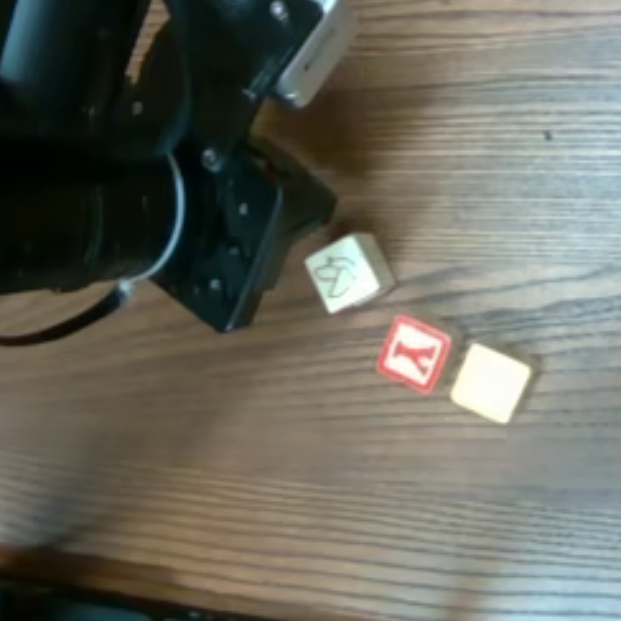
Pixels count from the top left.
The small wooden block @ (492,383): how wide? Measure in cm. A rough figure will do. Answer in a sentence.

The small wooden block @ (492,383) is roughly 3 cm across.

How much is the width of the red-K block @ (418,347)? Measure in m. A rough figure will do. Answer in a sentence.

In reality, the red-K block @ (418,347) is 0.03 m wide.

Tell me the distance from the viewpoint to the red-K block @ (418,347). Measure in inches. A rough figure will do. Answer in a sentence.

The red-K block @ (418,347) appears at a camera distance of 16 in.

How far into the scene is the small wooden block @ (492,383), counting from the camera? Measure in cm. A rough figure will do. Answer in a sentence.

The small wooden block @ (492,383) is at a depth of 39 cm.

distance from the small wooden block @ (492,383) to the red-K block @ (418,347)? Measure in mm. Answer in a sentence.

A straight line from the small wooden block @ (492,383) to the red-K block @ (418,347) would be 39 mm long.

